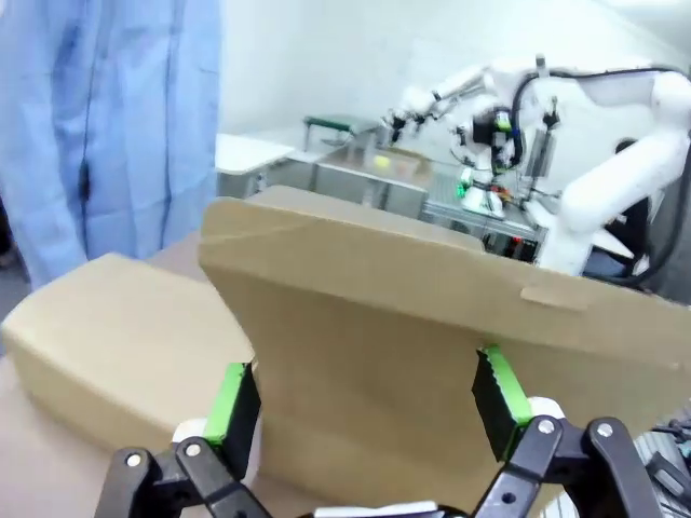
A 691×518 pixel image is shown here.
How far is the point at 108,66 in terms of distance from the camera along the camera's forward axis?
0.429m

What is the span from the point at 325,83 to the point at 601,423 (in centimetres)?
344.2

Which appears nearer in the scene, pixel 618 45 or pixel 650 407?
pixel 650 407

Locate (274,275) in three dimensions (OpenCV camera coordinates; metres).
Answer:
(-0.025, 0.004, 0.135)

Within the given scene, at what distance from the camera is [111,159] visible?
0.488 meters

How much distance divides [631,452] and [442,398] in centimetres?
9.3

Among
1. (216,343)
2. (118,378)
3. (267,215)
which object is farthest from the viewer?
(216,343)

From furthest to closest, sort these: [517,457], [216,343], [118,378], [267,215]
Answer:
[216,343]
[118,378]
[267,215]
[517,457]

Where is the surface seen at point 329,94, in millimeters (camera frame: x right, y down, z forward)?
(-135, -1466, 3155)

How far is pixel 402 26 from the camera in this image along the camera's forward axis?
2.771 metres

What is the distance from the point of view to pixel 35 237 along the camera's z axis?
398mm

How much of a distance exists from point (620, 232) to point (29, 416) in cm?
258.4

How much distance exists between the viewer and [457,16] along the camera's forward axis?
8.630 ft

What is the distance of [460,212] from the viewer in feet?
5.860

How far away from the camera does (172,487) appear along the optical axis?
0.080m

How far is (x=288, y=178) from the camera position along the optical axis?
1917mm

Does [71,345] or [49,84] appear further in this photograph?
[49,84]

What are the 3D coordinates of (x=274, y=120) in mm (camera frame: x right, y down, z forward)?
(-590, -1205, 3083)

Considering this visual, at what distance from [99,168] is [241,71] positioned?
7.862 feet

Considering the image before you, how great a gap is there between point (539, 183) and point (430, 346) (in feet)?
10.048

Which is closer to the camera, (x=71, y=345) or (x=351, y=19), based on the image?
(x=71, y=345)

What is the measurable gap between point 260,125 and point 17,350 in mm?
3042

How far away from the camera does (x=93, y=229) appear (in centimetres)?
50.7
